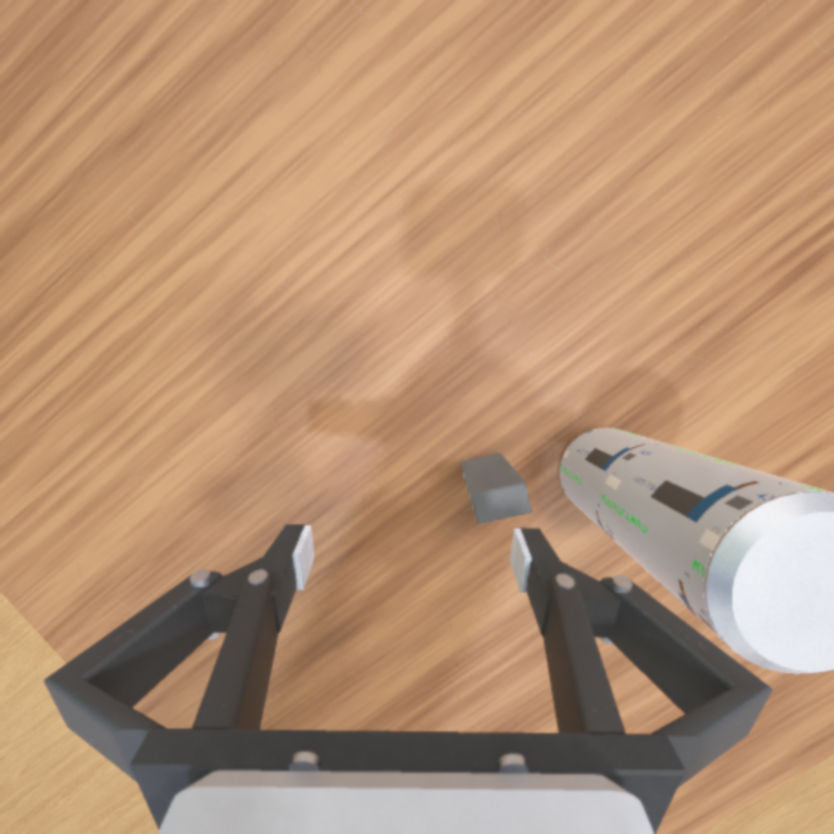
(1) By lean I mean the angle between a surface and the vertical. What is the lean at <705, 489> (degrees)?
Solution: 0 degrees.
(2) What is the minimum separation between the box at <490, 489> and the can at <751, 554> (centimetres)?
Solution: 3.2 cm.
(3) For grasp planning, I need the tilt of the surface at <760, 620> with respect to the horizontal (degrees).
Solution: 0 degrees.
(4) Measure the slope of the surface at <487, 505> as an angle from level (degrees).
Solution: 0 degrees.
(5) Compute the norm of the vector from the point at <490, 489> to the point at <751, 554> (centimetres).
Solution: 9.0 cm.
